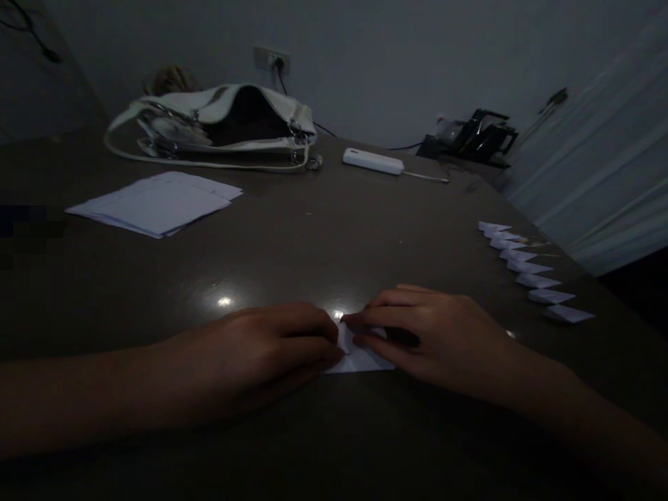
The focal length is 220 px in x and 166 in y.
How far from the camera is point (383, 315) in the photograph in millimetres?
157

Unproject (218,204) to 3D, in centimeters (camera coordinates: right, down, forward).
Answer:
(-14.9, -7.9, 29.6)

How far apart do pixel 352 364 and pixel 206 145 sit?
46.8 cm

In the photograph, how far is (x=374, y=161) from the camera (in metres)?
0.52

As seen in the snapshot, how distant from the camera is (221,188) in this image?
0.33 m

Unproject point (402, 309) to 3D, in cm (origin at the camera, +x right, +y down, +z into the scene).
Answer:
(4.7, 5.4, 14.8)

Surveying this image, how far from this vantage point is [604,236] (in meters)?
0.78

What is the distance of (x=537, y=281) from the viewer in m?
0.29

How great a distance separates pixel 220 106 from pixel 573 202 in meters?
1.32

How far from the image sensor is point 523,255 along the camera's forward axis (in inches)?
13.16

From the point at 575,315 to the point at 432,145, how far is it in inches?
50.64

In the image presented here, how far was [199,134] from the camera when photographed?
36.6 centimetres

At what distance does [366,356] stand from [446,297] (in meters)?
0.09

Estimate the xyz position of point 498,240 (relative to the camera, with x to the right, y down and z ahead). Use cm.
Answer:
(27.7, -2.2, 35.8)

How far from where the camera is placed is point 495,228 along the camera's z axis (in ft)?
1.30

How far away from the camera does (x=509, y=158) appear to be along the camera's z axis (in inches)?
46.49
